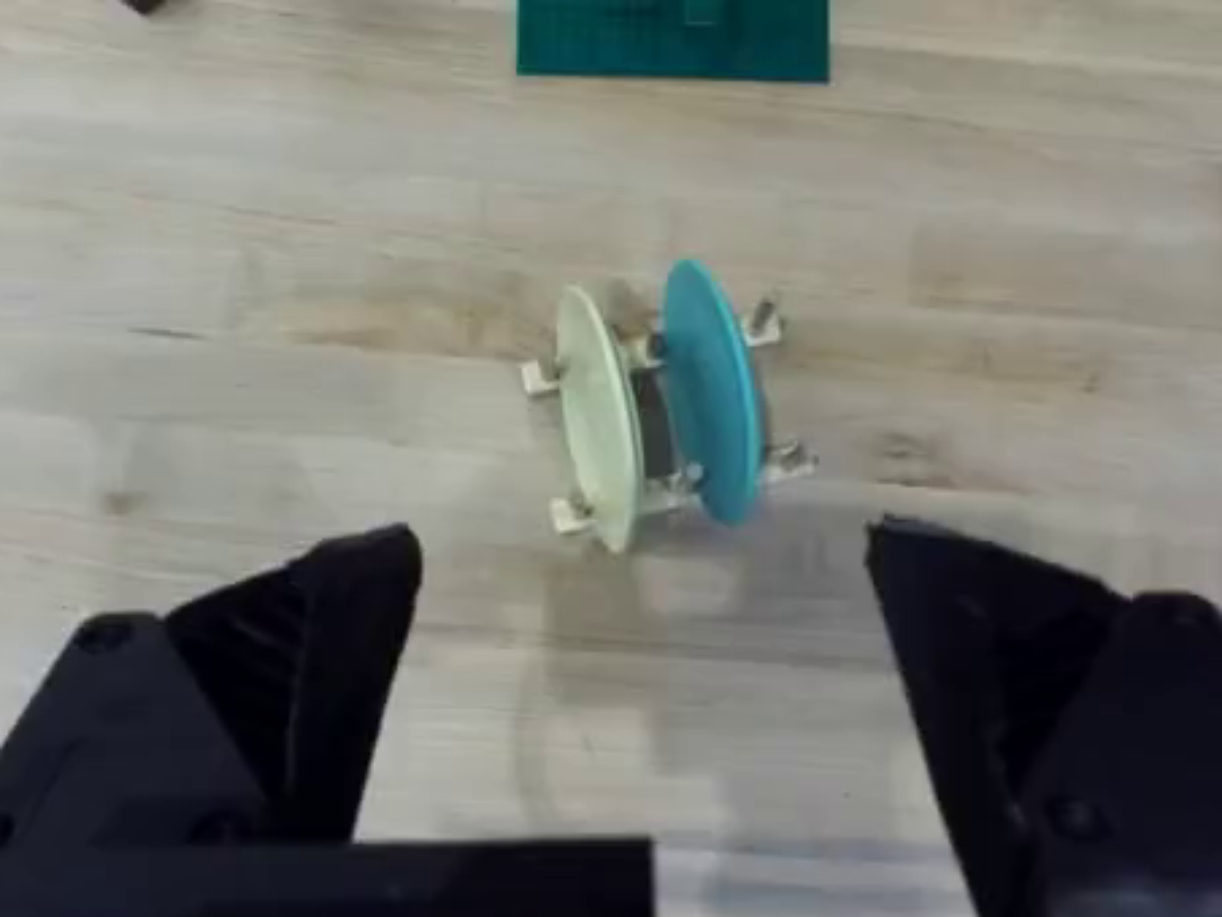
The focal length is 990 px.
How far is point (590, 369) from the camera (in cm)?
40.1
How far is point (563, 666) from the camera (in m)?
0.470
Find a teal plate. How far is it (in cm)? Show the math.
Location: (712, 393)
Opposite edges: (686, 261), (738, 521)
Span in pixels = sqrt((738 - 686)**2 + (521 - 261)**2) = 265 px
Actual span ~ 10.9 cm
Depth = focal length * actual span / span in pixels = 990 * 10.9 / 265 = 40.7 cm
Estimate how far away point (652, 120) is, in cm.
50.3
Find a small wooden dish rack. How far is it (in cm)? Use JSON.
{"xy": [544, 377], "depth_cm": 46.9}
